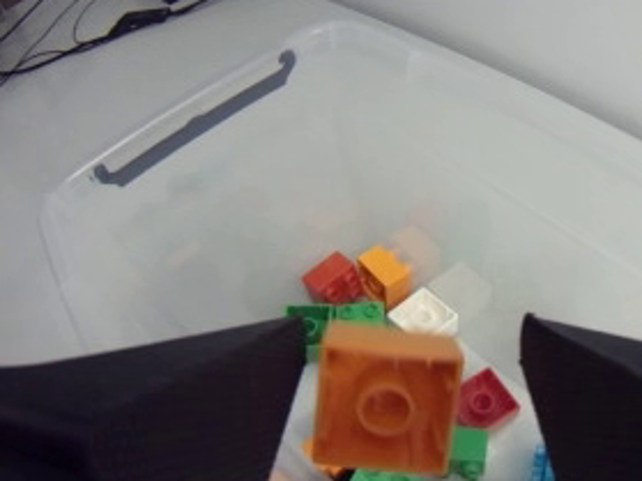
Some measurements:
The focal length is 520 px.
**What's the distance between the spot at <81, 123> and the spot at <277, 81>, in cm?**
Around 45.6 centimetres.

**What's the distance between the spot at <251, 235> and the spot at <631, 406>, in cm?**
Around 26.4 centimetres.

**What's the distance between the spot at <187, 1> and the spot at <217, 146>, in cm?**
Around 66.1 centimetres.

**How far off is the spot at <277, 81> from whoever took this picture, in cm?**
Around 27.0 centimetres.

